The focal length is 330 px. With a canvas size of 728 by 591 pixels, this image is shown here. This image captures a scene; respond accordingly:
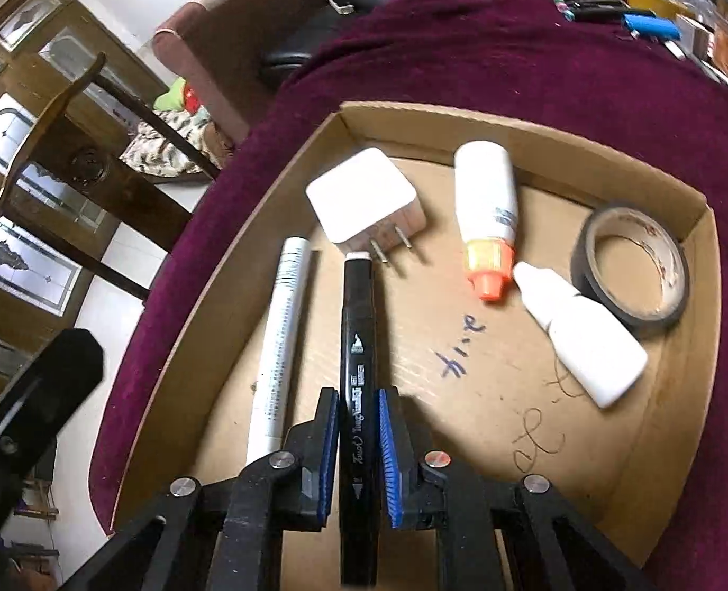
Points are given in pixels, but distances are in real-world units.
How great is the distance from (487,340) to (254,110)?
1287mm

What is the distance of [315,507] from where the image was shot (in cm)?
6.2

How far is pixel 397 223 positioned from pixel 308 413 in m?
0.095

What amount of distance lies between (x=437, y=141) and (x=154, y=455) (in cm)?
22.7

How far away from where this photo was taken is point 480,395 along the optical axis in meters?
0.116

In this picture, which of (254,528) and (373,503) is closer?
(254,528)

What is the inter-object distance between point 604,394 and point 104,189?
833 millimetres

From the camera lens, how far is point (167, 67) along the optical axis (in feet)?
2.654

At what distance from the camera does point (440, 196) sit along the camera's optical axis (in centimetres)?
15.8

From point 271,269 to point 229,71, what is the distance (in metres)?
1.153

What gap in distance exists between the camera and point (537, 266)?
0.127 m

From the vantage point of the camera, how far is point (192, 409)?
151 millimetres

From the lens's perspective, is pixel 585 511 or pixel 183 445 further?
pixel 183 445

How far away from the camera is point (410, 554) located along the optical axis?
0.322 feet

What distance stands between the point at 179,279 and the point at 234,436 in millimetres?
123

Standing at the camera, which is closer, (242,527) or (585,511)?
(242,527)

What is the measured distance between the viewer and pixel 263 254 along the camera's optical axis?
16.3cm

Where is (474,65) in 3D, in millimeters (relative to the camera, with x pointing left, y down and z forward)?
(-87, -183, 200)

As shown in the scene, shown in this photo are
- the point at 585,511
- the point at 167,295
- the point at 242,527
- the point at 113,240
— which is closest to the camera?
the point at 242,527

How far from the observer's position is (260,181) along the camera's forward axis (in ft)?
0.713

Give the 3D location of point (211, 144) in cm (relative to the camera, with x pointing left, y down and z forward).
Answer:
(66.4, -67.6, 121.6)

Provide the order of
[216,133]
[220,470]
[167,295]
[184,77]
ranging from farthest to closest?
[216,133]
[184,77]
[167,295]
[220,470]

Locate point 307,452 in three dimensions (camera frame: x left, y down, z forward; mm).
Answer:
(15, 42, 79)
